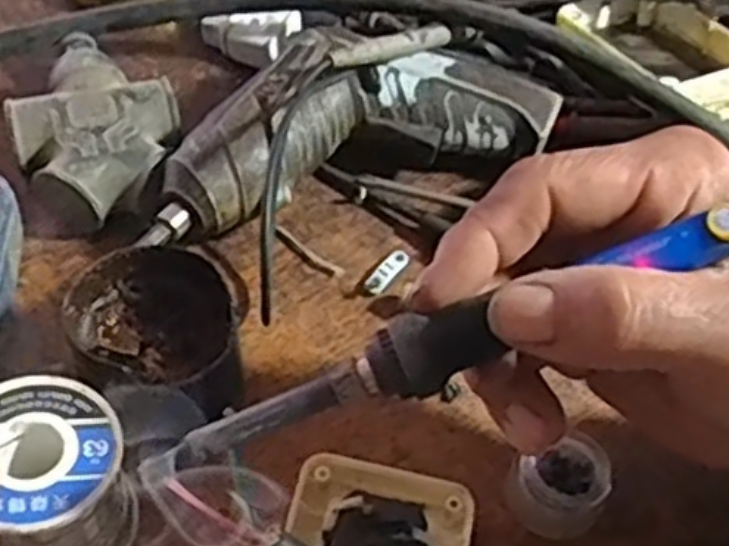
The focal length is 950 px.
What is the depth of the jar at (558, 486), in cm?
32.9
